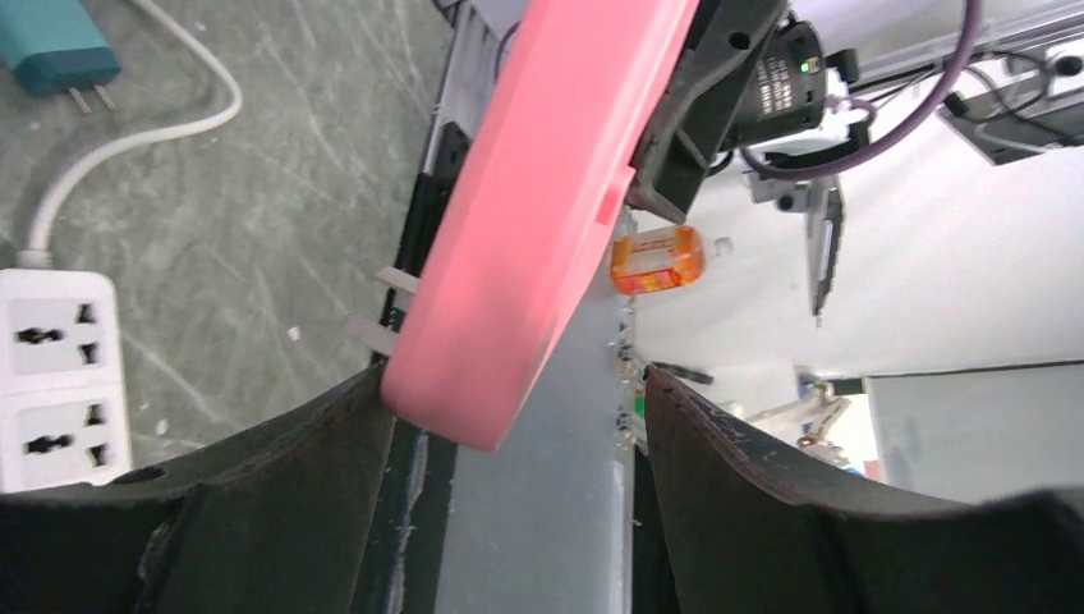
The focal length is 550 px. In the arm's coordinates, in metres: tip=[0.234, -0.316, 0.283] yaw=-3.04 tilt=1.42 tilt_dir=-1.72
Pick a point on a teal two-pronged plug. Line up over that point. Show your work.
Teal two-pronged plug: at (58, 45)
Going straight down, the gripper lands at: (111, 440)
Error right in the picture ≈ -0.076 m
Error up in the picture ≈ 0.187 m
Picture right, in the arm's axes = (cos(yaw), sin(yaw)) = (cos(-3.04), sin(-3.04)) = (-0.995, -0.101)
Picture up, in the arm's axes = (-sin(yaw), cos(yaw)) = (0.101, -0.995)
Move = error right × picture right + error up × picture up = -0.076 × (-0.995, -0.101) + 0.187 × (0.101, -0.995) = (0.095, -0.178) m
Goal = tip + move = (0.234, -0.316) + (0.095, -0.178) = (0.329, -0.494) m
Distance to move = √(0.095² + (-0.178)²) = 0.202 m
Lined up before moving (within 0.02 m)? 0.202 ≥ 0.02, so no
